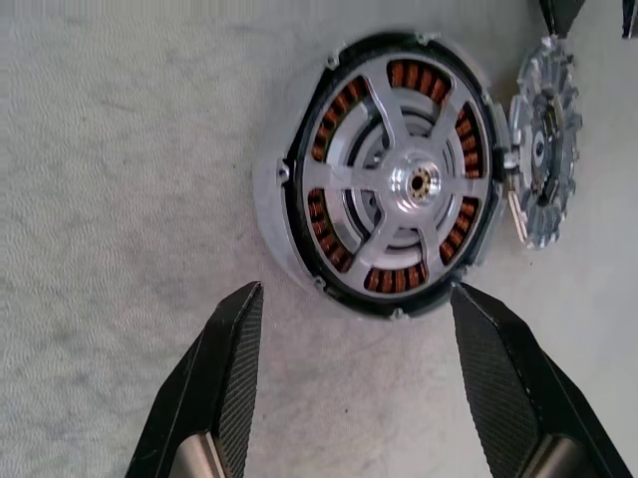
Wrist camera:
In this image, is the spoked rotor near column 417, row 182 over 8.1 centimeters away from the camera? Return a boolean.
True
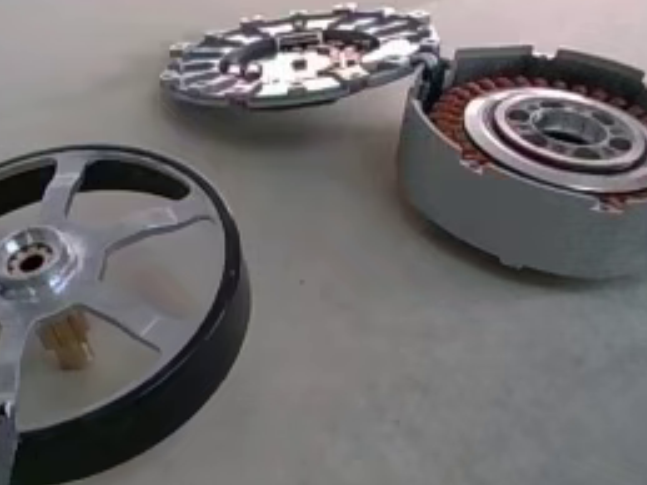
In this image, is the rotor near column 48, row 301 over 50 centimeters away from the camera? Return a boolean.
False
